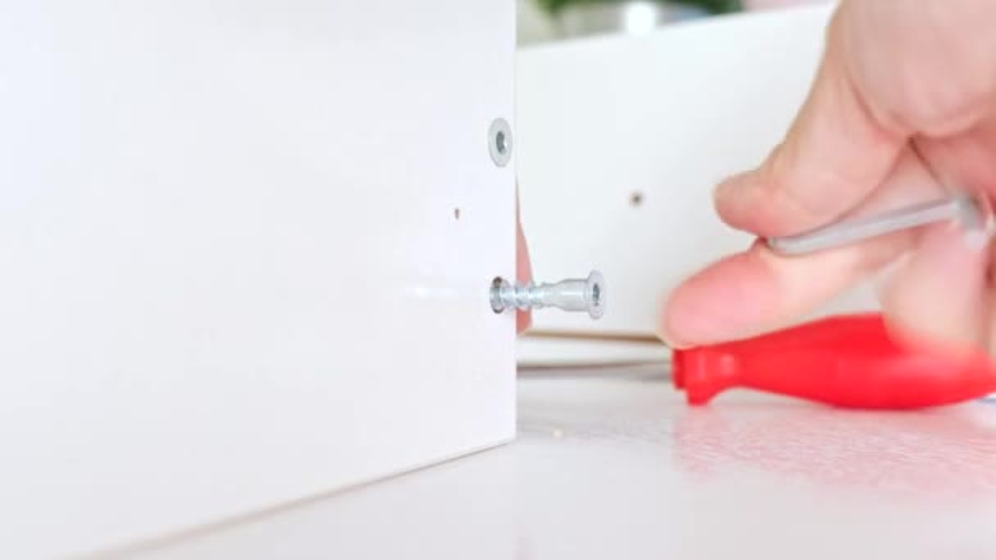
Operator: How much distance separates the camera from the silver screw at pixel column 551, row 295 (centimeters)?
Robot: 45.2 cm.
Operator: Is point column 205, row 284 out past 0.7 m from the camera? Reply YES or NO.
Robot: NO
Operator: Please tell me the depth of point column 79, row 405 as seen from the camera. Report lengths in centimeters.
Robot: I'd say 34.7 cm.
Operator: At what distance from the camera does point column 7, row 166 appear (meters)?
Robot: Roughly 0.339 m.
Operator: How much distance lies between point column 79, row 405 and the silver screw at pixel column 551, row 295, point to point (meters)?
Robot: I get 0.152 m.
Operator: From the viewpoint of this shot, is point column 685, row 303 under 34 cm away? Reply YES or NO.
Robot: NO
